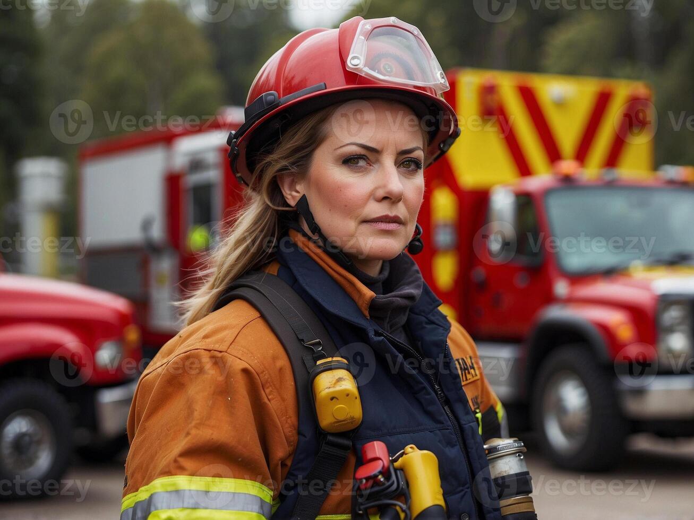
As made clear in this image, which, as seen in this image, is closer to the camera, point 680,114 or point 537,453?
point 537,453

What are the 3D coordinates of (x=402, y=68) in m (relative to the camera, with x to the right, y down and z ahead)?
(0.13, -0.46, 2.23)

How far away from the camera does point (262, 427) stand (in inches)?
71.0

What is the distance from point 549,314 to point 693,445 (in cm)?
244

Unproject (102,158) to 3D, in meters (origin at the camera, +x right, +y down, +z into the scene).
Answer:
(-2.99, -1.25, 11.41)

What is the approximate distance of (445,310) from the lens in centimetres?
775

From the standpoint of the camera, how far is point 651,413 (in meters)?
6.42

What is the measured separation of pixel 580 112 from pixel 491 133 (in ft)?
3.66

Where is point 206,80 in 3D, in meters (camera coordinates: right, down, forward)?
(-6.51, -8.29, 43.12)

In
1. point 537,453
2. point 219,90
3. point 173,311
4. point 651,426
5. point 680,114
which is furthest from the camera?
point 219,90

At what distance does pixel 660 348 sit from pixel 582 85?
3244 millimetres

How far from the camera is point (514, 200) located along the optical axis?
741 centimetres

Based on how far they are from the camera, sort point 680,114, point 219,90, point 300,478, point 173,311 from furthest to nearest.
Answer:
point 219,90
point 680,114
point 173,311
point 300,478

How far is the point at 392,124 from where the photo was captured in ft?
7.05

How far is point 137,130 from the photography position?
115ft

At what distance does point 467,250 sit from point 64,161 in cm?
4675

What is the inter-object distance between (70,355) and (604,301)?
3.86 m

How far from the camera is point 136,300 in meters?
10.4

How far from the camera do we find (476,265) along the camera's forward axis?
805 centimetres

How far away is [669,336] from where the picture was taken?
654 centimetres

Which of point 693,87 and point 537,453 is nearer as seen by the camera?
point 537,453

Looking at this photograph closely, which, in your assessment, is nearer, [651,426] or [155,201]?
[651,426]

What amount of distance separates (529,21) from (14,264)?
1833 cm
